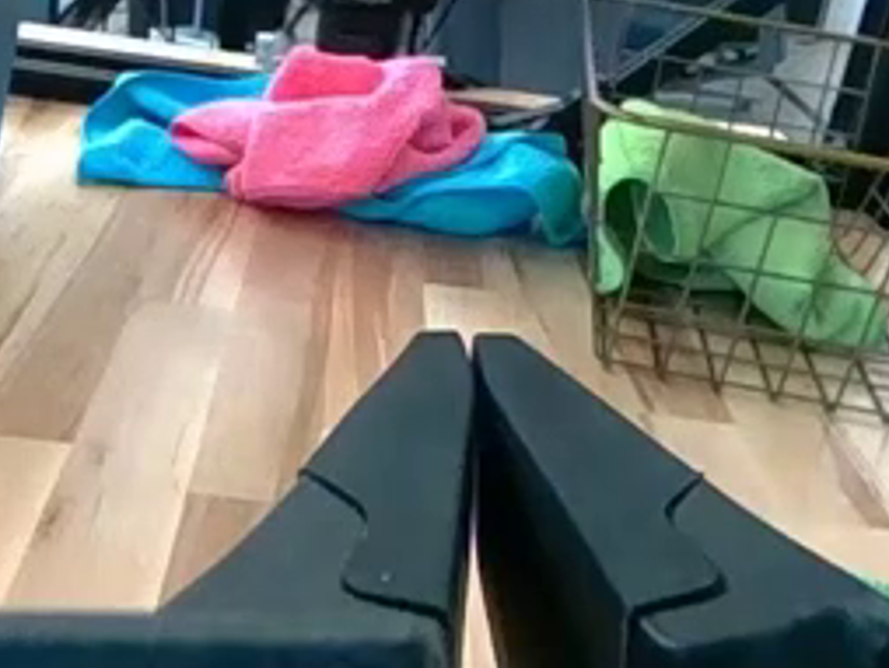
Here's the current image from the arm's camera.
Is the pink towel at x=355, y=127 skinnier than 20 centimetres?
Yes.
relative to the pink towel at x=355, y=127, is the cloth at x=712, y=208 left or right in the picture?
Right.
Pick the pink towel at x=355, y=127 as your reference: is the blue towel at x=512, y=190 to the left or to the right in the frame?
Right.
